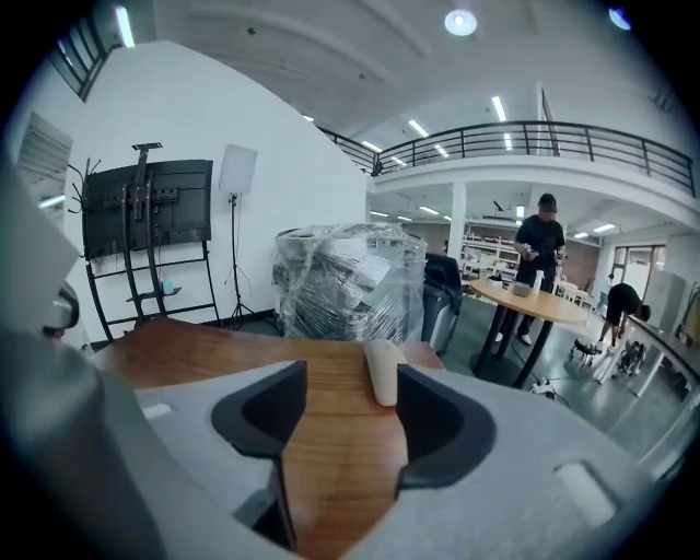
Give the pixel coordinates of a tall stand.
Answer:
[148, 201]

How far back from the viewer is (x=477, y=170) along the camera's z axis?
7.495 ft

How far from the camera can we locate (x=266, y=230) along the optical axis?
1.494 m

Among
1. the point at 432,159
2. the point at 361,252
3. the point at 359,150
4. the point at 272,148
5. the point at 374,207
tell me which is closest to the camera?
the point at 361,252

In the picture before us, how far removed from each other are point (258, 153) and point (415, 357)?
198.0cm

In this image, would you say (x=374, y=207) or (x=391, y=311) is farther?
(x=374, y=207)

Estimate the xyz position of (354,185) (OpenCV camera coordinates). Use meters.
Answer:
(0.046, -1.401, 2.210)

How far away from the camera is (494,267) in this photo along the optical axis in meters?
2.636

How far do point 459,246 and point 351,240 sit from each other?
328.0 centimetres

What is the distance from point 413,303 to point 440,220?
575.7cm

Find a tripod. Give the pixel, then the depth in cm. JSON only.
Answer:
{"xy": [236, 168], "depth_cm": 101.4}

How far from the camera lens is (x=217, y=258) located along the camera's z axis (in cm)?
121.7

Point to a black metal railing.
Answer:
[526, 136]

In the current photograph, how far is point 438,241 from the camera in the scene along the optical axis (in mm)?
5495

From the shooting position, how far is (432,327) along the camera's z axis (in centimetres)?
112.1

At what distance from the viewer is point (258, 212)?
1.397 metres

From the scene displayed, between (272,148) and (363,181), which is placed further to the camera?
(363,181)

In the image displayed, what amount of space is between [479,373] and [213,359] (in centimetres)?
167.6

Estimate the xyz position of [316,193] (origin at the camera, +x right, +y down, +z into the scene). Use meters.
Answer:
(-0.419, -1.054, 1.811)

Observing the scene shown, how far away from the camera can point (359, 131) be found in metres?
4.497
